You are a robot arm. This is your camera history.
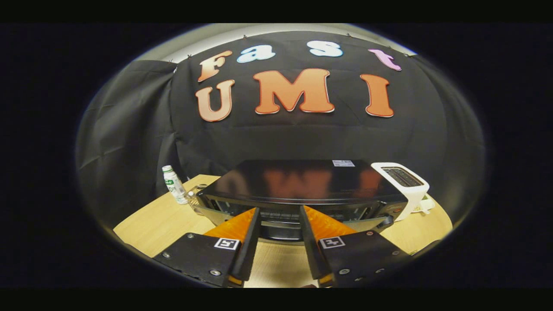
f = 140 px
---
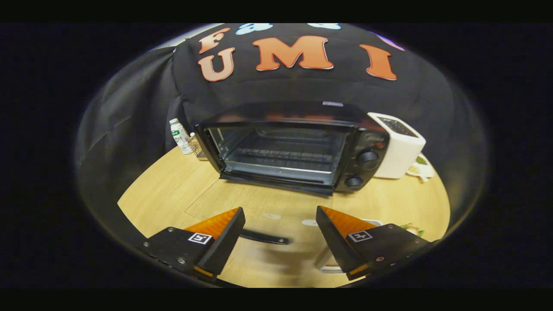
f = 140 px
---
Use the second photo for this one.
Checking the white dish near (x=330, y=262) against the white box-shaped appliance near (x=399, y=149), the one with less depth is the white dish.
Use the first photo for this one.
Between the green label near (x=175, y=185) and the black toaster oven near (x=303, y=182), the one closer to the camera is the black toaster oven.
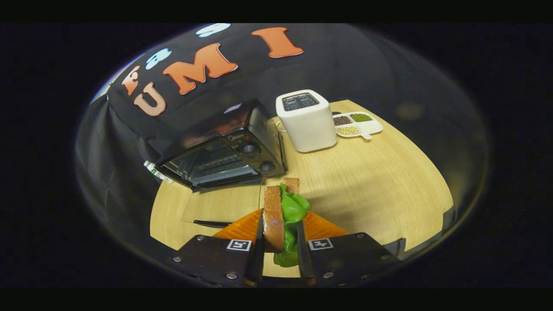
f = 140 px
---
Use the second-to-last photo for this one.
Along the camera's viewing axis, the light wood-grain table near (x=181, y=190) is 14.3 inches out.
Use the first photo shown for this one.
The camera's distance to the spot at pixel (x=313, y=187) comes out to 9.2 inches.
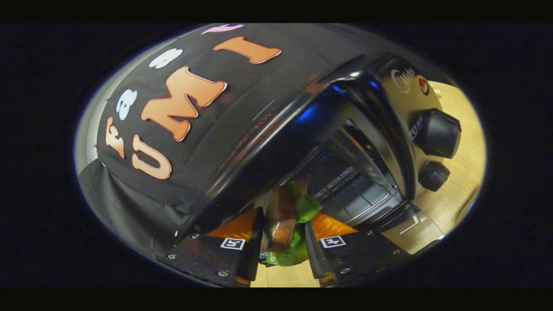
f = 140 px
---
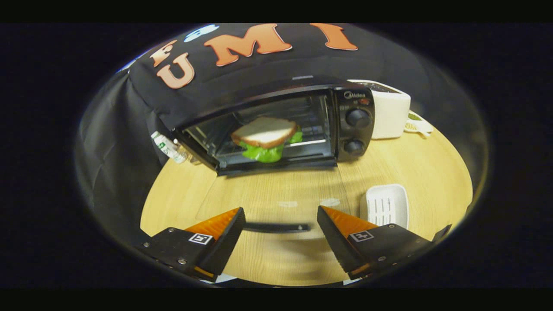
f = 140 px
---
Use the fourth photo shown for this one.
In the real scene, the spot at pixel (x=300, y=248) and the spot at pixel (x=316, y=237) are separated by 1.4 inches, point to point.
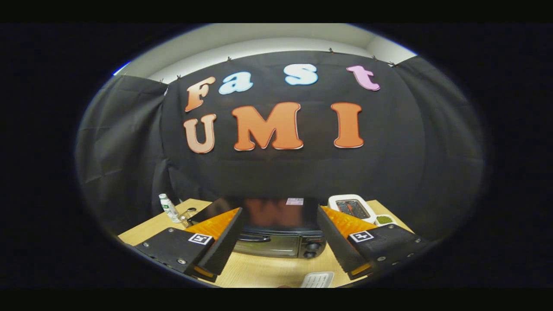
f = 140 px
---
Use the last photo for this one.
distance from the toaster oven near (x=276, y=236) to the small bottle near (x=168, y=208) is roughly 21.6 inches
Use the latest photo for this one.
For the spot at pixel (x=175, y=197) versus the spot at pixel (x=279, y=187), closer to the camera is the spot at pixel (x=279, y=187).
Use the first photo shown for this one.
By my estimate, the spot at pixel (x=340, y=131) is 24.5 inches from the camera.
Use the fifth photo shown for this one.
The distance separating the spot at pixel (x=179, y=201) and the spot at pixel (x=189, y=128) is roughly 11.3 inches.
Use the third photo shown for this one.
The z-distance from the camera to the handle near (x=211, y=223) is 11.7 inches.
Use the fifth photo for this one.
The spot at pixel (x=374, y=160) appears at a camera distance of 9.6 inches.
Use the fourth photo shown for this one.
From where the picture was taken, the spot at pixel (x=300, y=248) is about 3.7 inches away.
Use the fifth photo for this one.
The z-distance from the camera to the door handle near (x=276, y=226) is 8.6 inches.
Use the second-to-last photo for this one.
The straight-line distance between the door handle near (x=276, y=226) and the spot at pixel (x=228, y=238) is 5.8 inches.
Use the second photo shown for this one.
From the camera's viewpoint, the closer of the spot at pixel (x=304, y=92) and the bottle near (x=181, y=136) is the bottle near (x=181, y=136).
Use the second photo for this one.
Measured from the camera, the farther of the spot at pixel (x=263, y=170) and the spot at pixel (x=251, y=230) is the spot at pixel (x=263, y=170).
